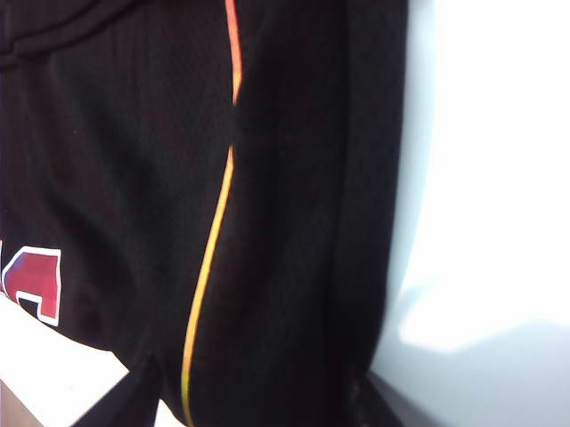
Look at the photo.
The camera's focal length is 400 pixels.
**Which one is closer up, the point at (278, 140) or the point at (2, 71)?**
the point at (278, 140)

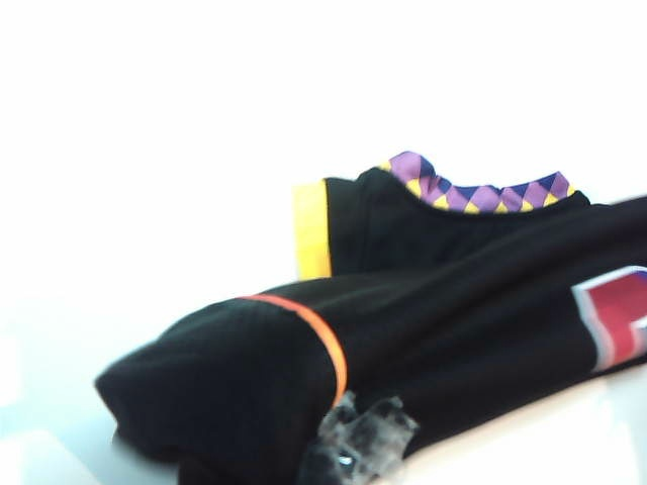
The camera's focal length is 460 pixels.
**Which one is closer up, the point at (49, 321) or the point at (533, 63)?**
the point at (49, 321)

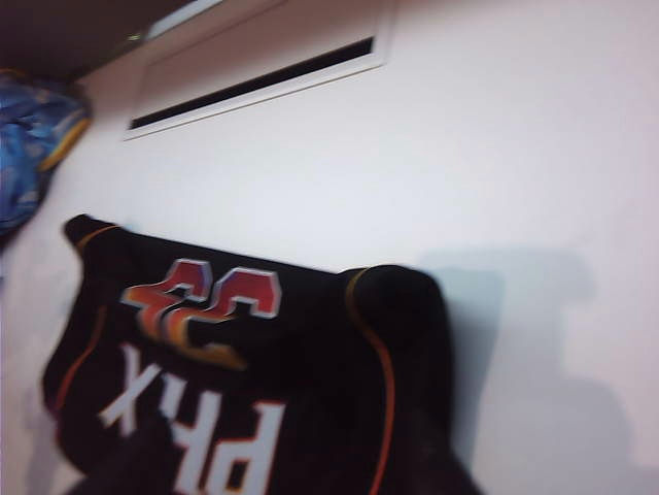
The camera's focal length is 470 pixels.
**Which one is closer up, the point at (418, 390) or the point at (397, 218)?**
the point at (418, 390)

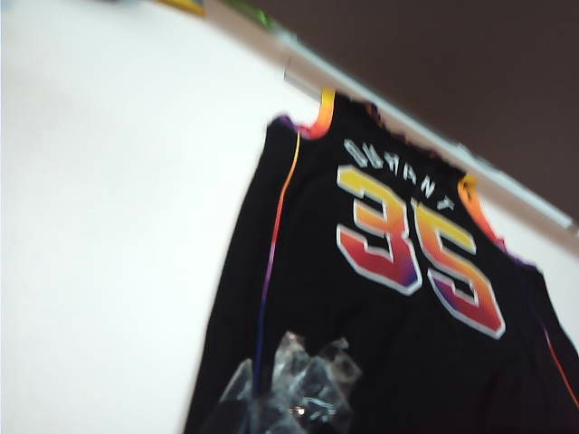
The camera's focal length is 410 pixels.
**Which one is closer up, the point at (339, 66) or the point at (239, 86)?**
the point at (239, 86)

